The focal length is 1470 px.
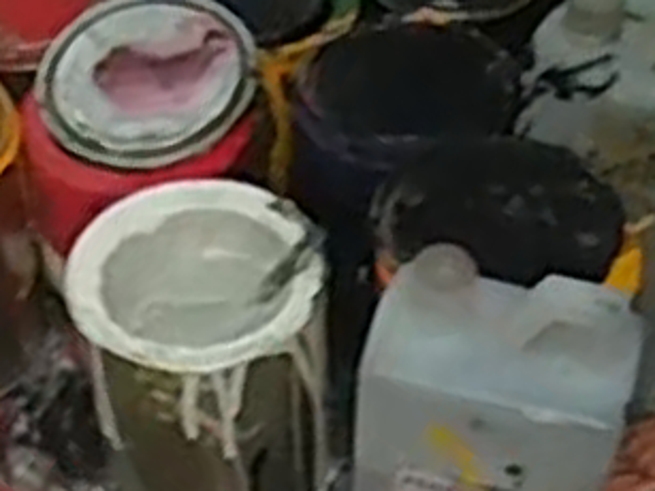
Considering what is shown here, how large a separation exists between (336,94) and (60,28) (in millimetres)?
146

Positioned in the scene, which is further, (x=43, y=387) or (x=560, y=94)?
(x=43, y=387)

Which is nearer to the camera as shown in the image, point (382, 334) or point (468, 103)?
point (382, 334)

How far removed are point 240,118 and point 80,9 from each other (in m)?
0.124

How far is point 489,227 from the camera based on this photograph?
64.0cm

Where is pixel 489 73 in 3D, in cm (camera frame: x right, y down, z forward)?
(7.8, -8.2, 72.6)

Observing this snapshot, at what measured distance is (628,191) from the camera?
66.2 cm

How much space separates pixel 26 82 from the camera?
2.335 ft

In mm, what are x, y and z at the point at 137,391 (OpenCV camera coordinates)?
(-78, 60, 602)

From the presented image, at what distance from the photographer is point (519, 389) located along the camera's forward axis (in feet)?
1.700

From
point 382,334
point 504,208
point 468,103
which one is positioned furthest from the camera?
point 468,103

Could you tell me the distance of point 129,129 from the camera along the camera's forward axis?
682 mm

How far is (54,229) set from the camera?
0.701 meters

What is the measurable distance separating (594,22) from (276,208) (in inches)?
6.17

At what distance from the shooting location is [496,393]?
1.701 feet

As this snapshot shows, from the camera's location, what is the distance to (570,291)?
512 millimetres

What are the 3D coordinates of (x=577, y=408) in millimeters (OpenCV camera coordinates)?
(86, 56, 513)

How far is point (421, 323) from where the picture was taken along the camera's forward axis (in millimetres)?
522

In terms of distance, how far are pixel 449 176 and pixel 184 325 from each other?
155 mm

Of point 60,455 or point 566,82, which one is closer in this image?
point 566,82

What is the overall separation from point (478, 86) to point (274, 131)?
0.371 feet

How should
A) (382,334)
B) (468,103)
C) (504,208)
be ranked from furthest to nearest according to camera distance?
(468,103)
(504,208)
(382,334)
